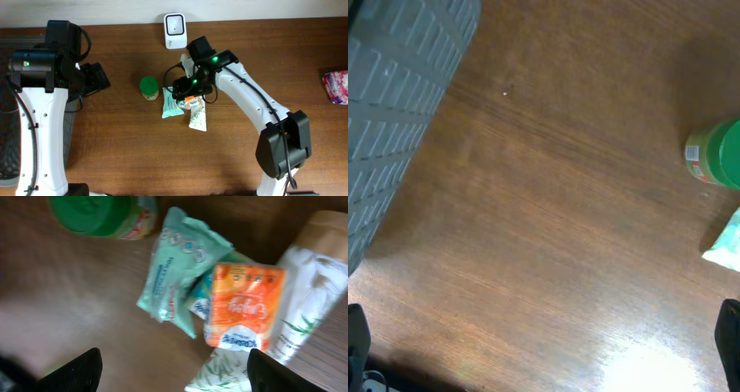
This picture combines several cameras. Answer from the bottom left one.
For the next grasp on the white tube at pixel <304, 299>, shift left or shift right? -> right
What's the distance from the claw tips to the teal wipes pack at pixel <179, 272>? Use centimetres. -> 8.6 cm
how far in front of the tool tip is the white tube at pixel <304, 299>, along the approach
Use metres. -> 0.048 m
